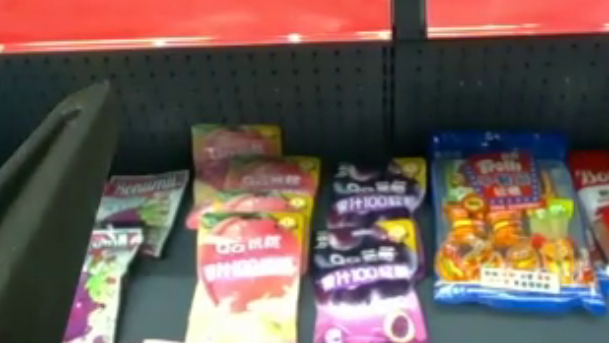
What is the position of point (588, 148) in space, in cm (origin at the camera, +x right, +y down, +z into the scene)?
(35.7, -2.8, 78.7)

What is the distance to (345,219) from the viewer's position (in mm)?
722

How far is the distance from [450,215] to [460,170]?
2.62 inches

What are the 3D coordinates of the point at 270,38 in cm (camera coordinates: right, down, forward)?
(-1.7, -7.1, 34.2)

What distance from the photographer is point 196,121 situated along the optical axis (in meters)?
0.795

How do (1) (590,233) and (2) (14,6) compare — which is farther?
(1) (590,233)

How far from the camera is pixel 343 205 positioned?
735mm

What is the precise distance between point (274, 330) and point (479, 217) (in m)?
0.244

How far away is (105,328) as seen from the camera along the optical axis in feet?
2.119

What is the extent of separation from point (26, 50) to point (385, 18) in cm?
20.0

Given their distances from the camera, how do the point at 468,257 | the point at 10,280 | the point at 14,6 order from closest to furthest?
the point at 10,280, the point at 14,6, the point at 468,257

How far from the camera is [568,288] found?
61.1 cm

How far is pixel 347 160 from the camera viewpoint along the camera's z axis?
0.817m

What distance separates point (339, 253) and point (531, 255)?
0.643ft

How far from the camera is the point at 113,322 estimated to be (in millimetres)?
650

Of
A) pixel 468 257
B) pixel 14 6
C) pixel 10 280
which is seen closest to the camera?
pixel 10 280

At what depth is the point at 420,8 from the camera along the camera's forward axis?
331mm

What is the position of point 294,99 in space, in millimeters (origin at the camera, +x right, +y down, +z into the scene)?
(-10, -85, 761)

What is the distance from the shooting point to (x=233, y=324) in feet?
2.101

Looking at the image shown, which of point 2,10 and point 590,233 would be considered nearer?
point 2,10

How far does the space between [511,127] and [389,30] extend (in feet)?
1.606

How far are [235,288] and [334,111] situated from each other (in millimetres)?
246

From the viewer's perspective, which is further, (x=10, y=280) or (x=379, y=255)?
(x=379, y=255)
